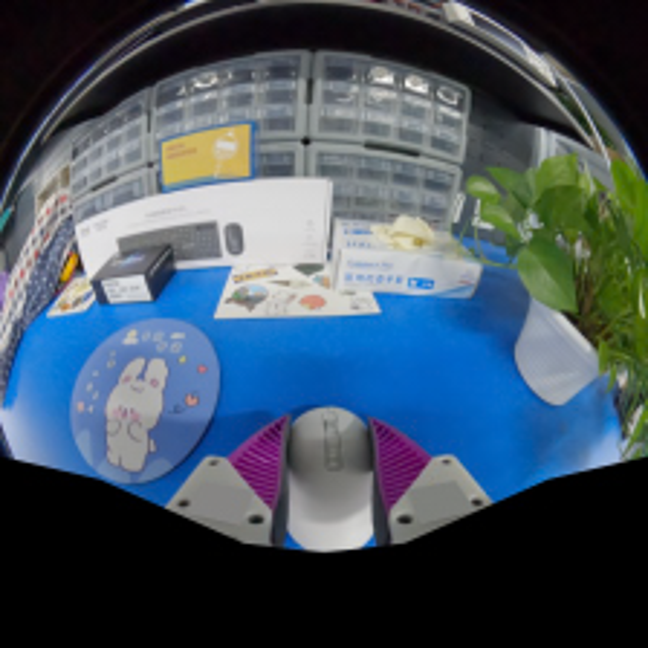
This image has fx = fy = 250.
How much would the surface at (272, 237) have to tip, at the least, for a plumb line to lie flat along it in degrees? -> 1 deg
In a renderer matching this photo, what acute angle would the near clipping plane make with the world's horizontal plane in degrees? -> 49 deg
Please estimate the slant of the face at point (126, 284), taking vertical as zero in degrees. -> 3 deg
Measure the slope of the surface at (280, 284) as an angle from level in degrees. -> 1 deg
